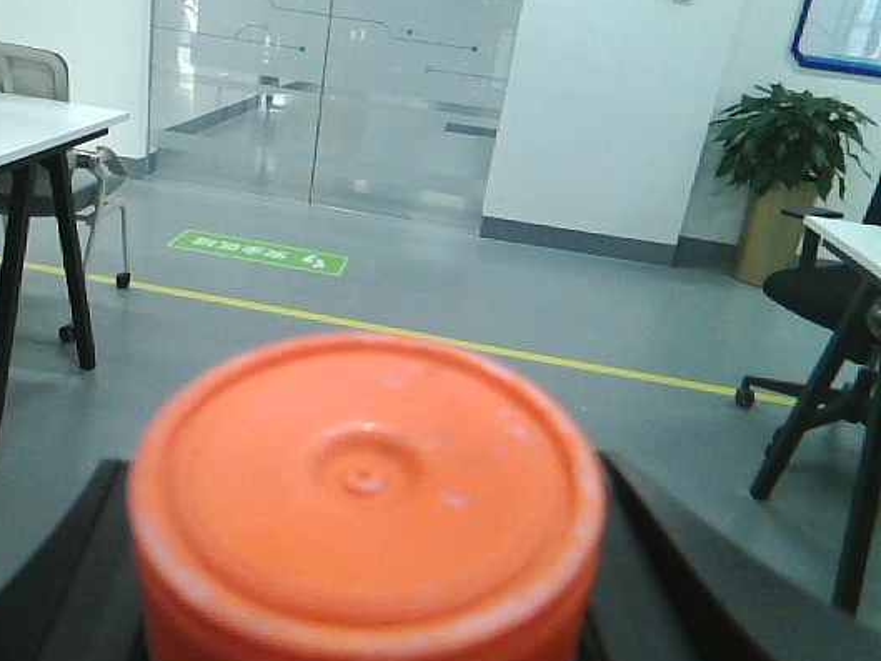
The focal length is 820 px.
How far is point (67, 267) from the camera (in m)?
2.167
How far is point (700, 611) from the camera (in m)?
0.076
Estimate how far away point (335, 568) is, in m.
0.070
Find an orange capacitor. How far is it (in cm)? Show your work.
Location: (365, 498)
Opposite edges: (130, 522), (605, 522)
Apparent size = 605 - 130 = 475 px
Physical size ≈ 4.3 cm
Depth = focal length × physical size / apparent size = 820 × 4.3 / 475 = 7.4 cm
